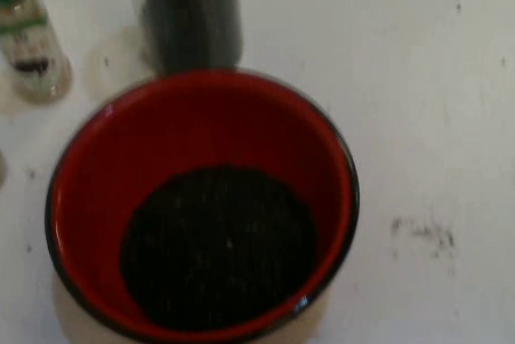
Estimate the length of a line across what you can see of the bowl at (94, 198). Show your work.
True size ≈ 15.4 cm
Opposite edges: (46, 209), (359, 209)
Size in the image = 359 − 46 = 313 px
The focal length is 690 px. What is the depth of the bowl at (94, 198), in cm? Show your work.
Depth = focal length × true size / size in the image = 690 × 15.4 / 313 = 33.9 cm
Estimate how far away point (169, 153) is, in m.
0.40
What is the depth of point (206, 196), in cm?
38.0
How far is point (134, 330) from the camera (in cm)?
32.0
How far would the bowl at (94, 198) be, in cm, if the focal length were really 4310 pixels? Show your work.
Depth = focal length × true size / size in the image = 4310 × 15.4 / 313 = 212.1 cm
